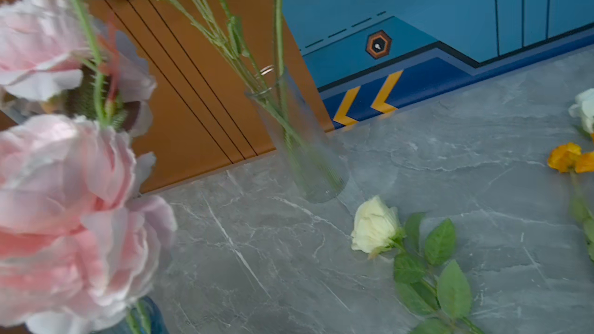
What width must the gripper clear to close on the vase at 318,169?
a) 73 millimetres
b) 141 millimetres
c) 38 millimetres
a) 73 millimetres
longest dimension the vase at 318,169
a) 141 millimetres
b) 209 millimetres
b) 209 millimetres
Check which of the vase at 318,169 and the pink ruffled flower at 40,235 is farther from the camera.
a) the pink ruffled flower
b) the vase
b) the vase
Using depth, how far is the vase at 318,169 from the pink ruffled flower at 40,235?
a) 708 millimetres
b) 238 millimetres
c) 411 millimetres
c) 411 millimetres
